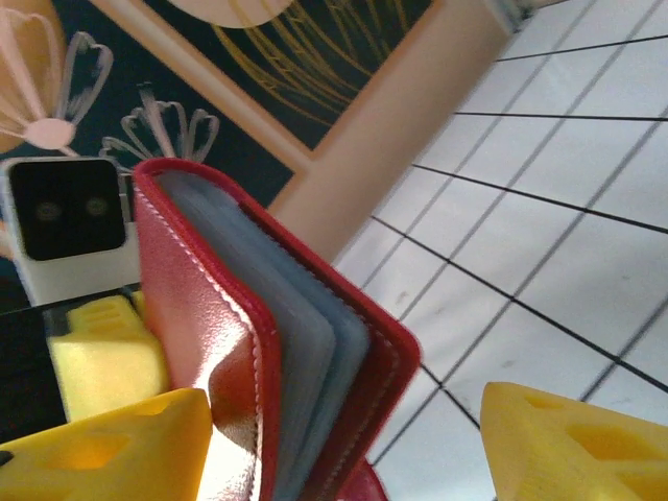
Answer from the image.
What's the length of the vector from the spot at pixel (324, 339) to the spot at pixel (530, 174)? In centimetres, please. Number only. 43.2
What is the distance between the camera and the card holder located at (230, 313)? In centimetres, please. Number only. 6.6
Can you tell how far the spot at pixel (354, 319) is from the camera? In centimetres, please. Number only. 7.1
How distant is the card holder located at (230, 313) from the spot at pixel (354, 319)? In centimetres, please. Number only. 2.1
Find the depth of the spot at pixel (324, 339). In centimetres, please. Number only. 6.7
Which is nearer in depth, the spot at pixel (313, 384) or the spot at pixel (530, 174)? spot at pixel (313, 384)
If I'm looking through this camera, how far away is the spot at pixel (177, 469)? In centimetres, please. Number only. 7.7
